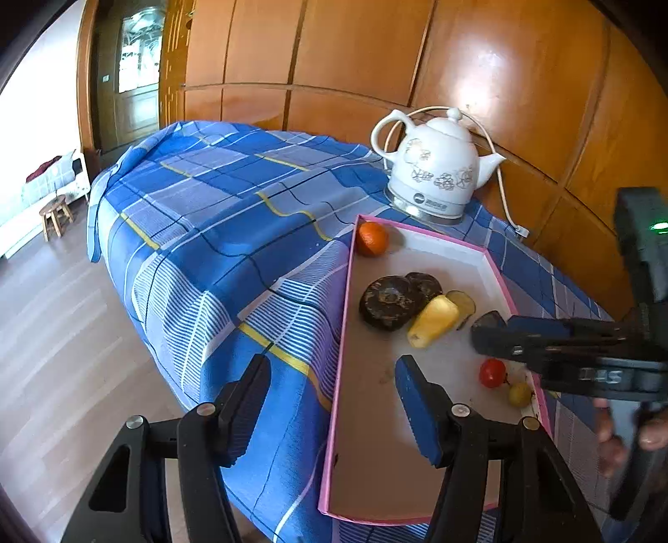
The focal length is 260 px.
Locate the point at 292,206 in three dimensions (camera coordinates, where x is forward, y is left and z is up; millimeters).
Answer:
(343, 55, 118)

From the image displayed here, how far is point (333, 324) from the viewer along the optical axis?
202 millimetres

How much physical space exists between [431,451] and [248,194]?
396 millimetres

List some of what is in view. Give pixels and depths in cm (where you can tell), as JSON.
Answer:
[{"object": "white teapot", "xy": [434, 171], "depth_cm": 33.7}, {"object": "wooden floor", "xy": [54, 334]}, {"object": "pink-rimmed white tray", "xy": [340, 364], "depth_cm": 15.9}, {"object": "red tomato", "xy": [493, 373], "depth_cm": 17.9}, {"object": "yellow fruit wedge", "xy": [432, 320], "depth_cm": 19.7}]

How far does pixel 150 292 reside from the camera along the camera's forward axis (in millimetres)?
220

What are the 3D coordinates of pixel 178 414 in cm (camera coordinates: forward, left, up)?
(61.8, 47.0, -37.6)

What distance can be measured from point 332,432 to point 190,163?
567 mm

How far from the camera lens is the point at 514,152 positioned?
14.96 inches

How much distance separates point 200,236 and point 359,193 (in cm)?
26.1

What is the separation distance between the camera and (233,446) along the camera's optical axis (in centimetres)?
6.4

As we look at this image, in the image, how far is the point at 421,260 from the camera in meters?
0.304

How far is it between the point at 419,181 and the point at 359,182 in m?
0.122

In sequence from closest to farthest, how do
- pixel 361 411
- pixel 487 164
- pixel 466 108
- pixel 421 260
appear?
pixel 361 411
pixel 421 260
pixel 487 164
pixel 466 108

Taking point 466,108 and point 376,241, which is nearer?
point 376,241

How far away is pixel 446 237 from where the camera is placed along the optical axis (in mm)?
305

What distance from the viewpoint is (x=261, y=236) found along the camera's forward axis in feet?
0.842

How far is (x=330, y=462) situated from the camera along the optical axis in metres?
0.114

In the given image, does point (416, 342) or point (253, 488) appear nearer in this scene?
point (253, 488)
